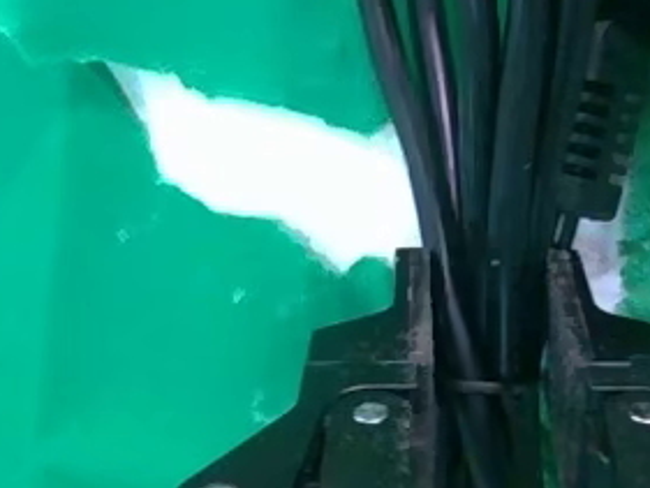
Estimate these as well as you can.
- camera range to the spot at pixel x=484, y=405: 0.15 m
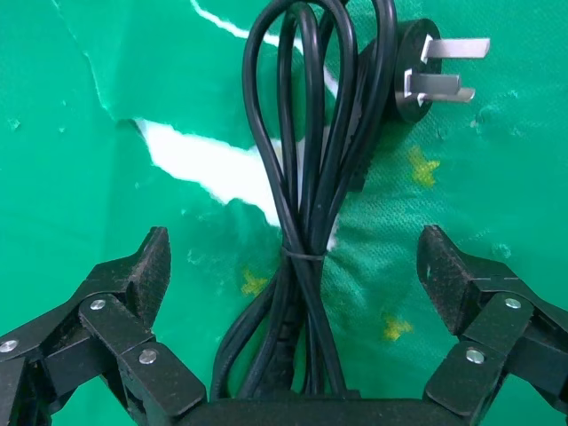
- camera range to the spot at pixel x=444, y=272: 0.13 m
